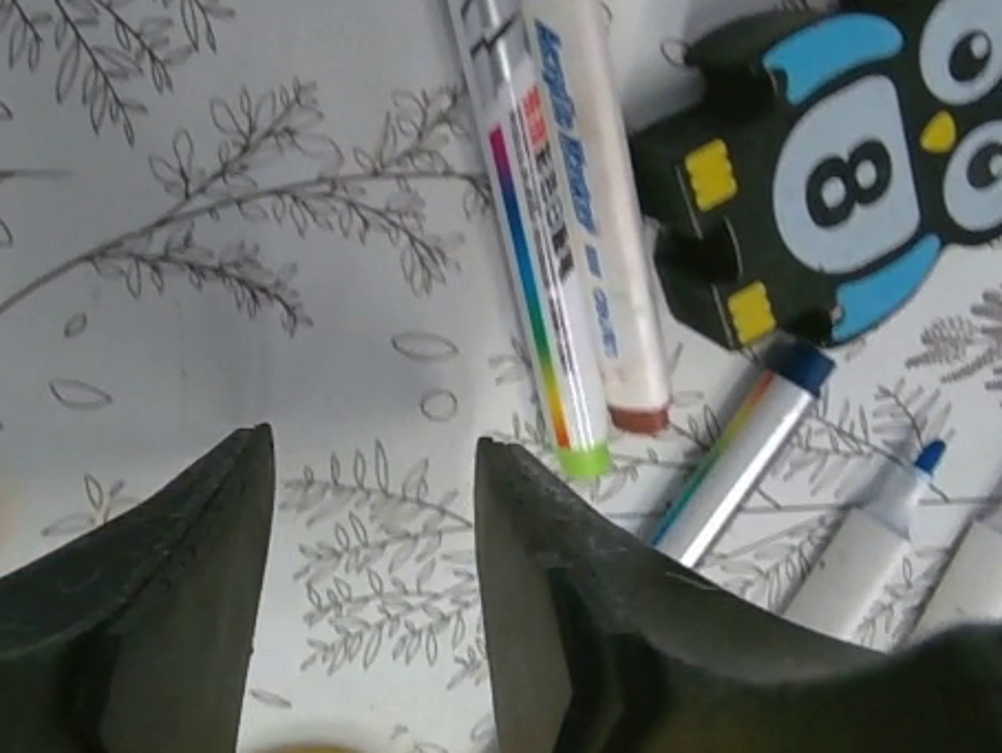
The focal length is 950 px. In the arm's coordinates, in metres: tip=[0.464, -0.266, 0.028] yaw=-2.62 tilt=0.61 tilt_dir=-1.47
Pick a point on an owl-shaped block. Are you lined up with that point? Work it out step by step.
Owl-shaped block: pixel (859, 155)
Where the gripper would land, going straight down: (346, 431)
Error right in the picture ~ 0.078 m
Error up in the picture ~ 0.047 m
Picture right, in the arm's axes = (cos(yaw), sin(yaw)) = (cos(-2.62), sin(-2.62)) = (-0.867, -0.498)
Picture up, in the arm's axes = (-sin(yaw), cos(yaw)) = (0.498, -0.867)
Move = error right * picture right + error up * picture up = 0.078 * (-0.867, -0.498) + 0.047 * (0.498, -0.867) = (-0.044, -0.080) m
New position = tip + move = (0.464, -0.266) + (-0.044, -0.080) = (0.420, -0.346) m
Length of the move = sqrt((-0.044)**2 + (-0.080)**2) = 0.091 m
Lined up (within 0.02 m)? 0.091 >= 0.02, so no
